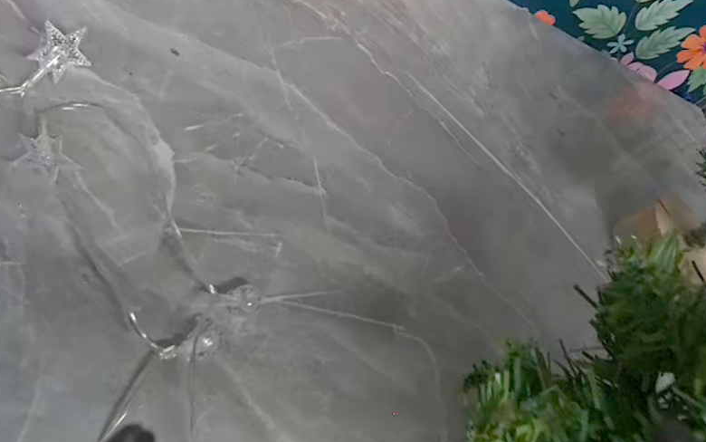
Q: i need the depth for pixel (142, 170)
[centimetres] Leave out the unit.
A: 34.8
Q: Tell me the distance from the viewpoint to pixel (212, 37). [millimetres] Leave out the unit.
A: 410
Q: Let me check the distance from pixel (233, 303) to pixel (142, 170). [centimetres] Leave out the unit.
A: 8.5
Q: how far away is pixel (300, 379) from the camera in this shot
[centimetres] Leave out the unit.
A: 35.0
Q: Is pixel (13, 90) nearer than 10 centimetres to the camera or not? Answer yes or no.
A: No.
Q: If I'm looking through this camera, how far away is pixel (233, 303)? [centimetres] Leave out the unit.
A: 34.6
